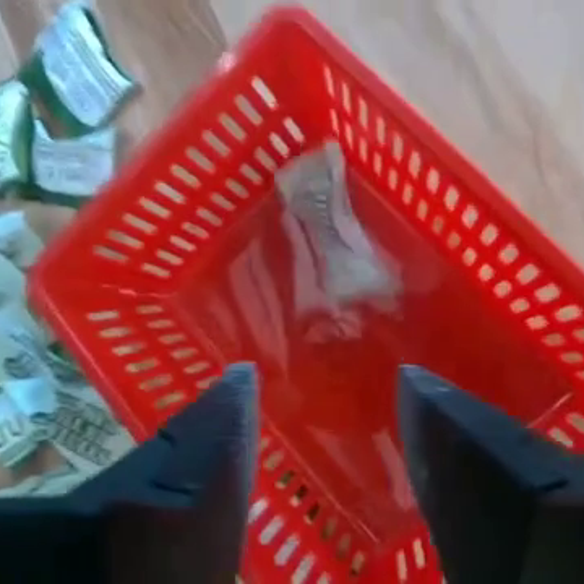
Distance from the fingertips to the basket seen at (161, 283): 107 millimeters.
